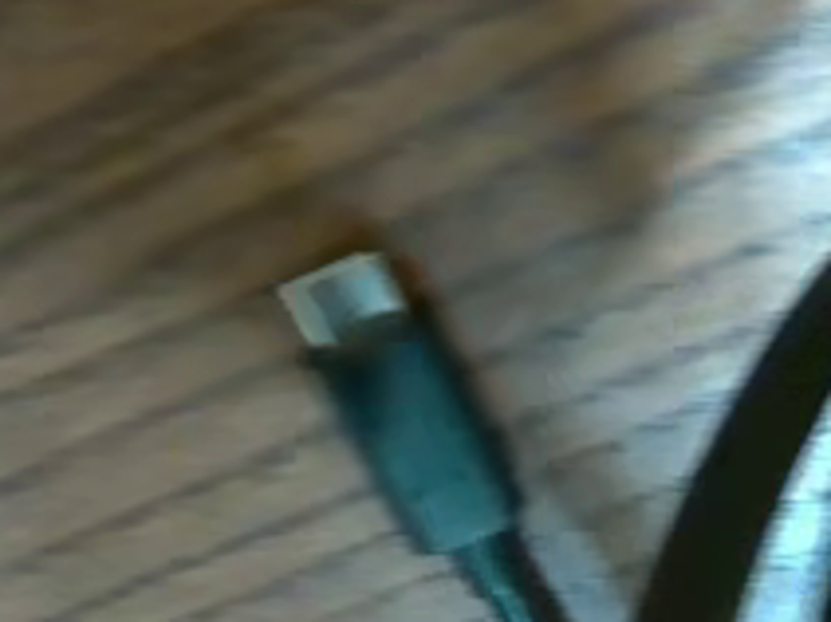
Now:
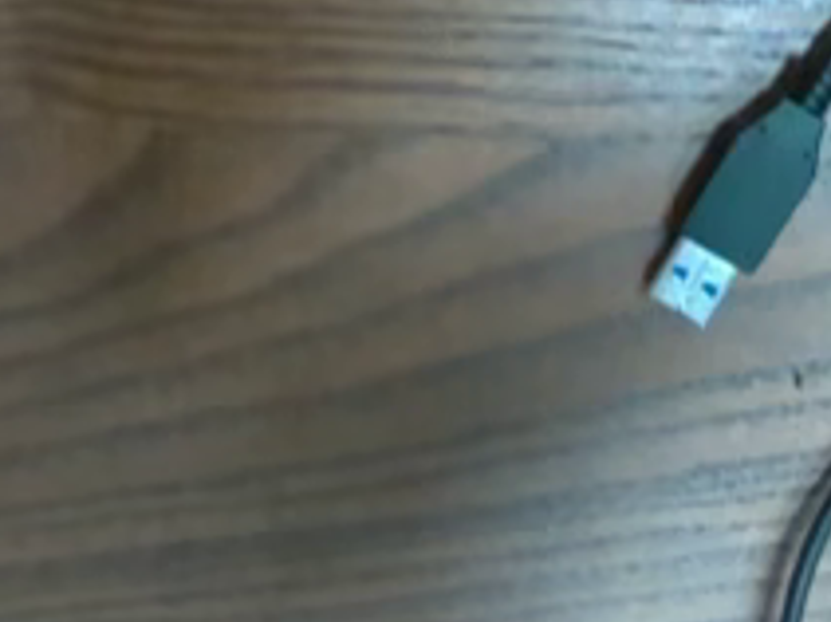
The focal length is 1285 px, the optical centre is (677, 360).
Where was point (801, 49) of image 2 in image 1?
out of view
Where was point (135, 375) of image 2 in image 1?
out of view
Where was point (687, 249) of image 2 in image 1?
out of view
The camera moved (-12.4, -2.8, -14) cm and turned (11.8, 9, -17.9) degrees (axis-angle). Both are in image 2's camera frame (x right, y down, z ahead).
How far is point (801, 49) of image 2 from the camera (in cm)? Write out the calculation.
Same point in image 1: out of view, so can't triangulate
Depth by eye ≈ 21.5 cm
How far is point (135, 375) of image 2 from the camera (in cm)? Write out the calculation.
Same point in image 1: out of view, so can't triangulate
Depth by eye ≈ 21.9 cm
